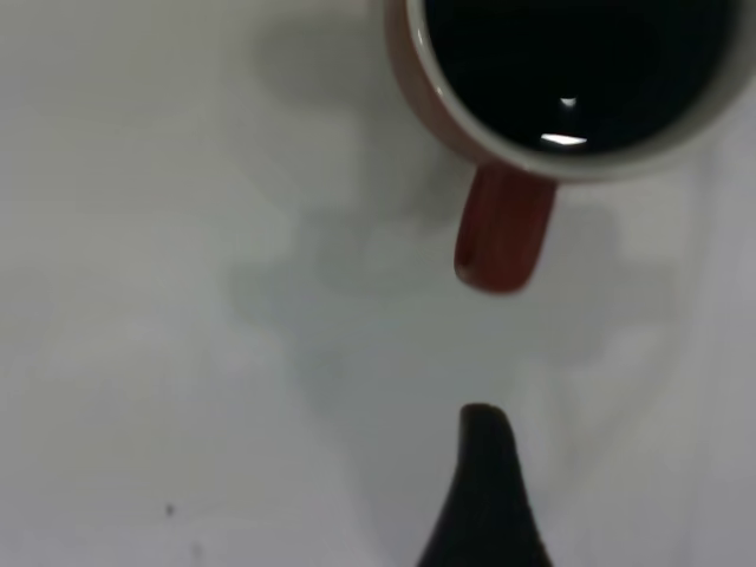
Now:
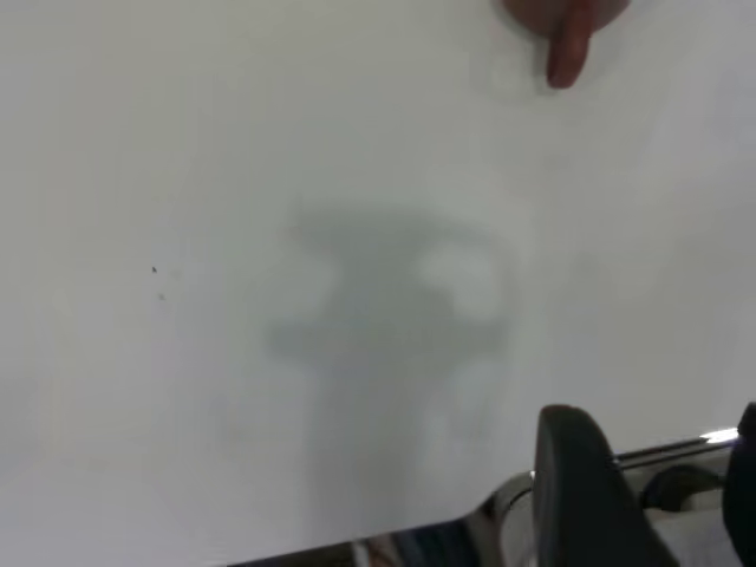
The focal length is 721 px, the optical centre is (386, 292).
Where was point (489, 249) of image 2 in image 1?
out of view
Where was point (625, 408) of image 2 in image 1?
out of view
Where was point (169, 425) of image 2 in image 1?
out of view
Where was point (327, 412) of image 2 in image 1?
out of view
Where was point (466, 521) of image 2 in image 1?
out of view
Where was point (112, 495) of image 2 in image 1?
out of view
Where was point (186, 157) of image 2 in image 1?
[165, 286]
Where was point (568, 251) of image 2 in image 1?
out of view
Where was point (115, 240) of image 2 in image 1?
[88, 455]
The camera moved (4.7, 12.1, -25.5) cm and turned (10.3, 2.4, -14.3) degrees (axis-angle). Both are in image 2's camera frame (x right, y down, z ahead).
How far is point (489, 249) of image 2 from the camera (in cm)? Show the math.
In image 1: out of view, so can't triangulate
Estimated depth ≈ 51.8 cm
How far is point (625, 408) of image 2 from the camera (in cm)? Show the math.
In image 1: out of view, so can't triangulate
Estimated depth ≈ 52.2 cm
